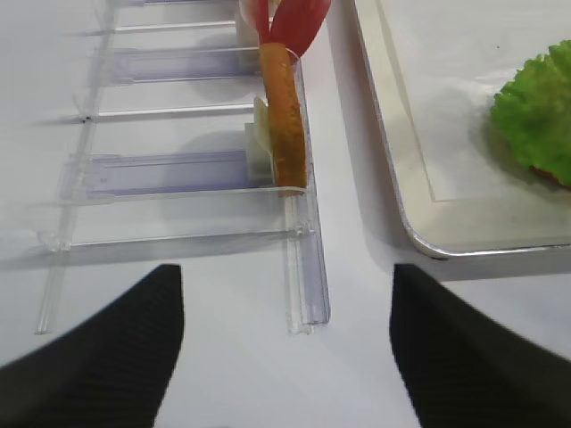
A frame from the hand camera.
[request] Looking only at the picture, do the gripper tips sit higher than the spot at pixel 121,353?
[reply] Yes
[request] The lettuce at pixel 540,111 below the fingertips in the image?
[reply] No
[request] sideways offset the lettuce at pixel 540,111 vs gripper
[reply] 15.4 centimetres to the right
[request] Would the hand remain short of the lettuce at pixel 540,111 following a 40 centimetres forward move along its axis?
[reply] No
